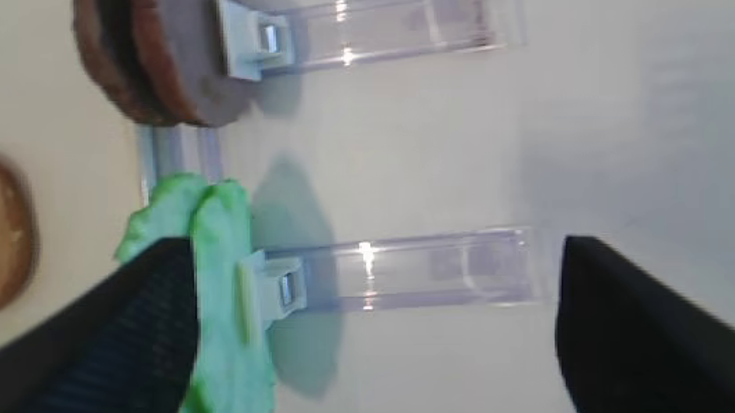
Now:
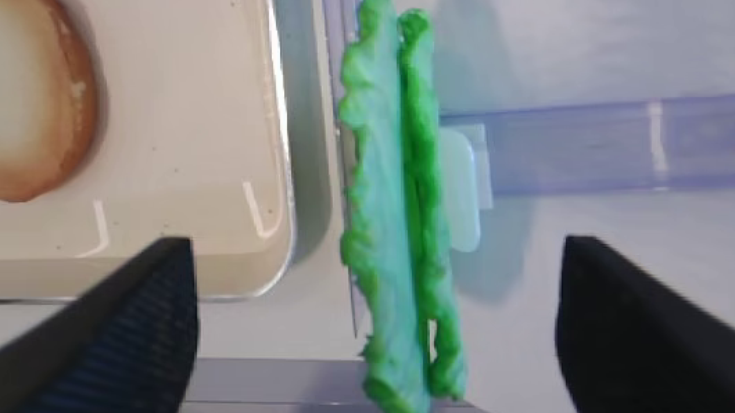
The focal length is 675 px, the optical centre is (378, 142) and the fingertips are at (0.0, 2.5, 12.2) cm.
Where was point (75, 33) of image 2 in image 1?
[18, 196]
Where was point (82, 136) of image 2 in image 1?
[17, 270]
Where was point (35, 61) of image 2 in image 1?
out of view
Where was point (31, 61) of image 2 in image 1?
out of view
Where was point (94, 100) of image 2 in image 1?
[30, 244]
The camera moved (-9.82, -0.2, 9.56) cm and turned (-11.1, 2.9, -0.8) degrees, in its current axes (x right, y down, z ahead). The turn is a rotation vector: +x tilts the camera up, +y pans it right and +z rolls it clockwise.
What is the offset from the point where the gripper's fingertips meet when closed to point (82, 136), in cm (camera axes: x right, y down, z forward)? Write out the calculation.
Same point in image 1: (17, 270)
Lens distortion: small
With the camera's turn undone = (17, 270) rotated by (11.1, -2.9, 0.8) degrees = (-22, 134)
Shift in x = -22 - 82 = -104 px
Pixels from centre = -22 - 378 = -400 px
Depth = (focal length * move right - pixels from centre * move ahead) / shift = (675 * (-9.82) - (-400) * 9.56) / (-104) = (-6628.5 - (-3824)) / (-104) = -2804.5 / (-104) = 27.0 cm
Right of the camera = (x - centre x) * depth / focal length = (82 - 378) * 27.0 / 675 = -11.8 cm
Down from the camera = (y - centre y) * depth / focal length = (136 - 142) * 27.0 / 675 = -0.2 cm
Offset = (right, down, depth) - fingertips = (-11.8, -0.2, 27.0) - (0.0, 2.5, 12.2) = (-11.8, -2.7, 14.8) cm
Between the fingers? no
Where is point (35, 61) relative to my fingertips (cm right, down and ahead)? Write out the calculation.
Same point in image 1: out of view, so can't triangulate
Depth ≈ 26.8 cm
Right of the camera = (x - centre x) * depth / focal length = (35 - 378) * 26.8 / 675 = -13.6 cm
Down from the camera = (y - centre y) * depth / focal length = (61 - 142) * 26.8 / 675 = -3.2 cm
Offset = (right, down, depth) - fingertips = (-13.6, -3.2, 26.8) - (0.0, 2.5, 12.2) = (-13.6, -5.7, 14.6) cm
Between the fingers? no
